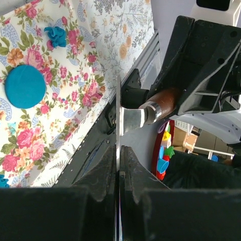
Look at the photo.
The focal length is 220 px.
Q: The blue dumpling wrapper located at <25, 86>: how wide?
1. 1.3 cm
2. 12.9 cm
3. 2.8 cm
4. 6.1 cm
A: 4. 6.1 cm
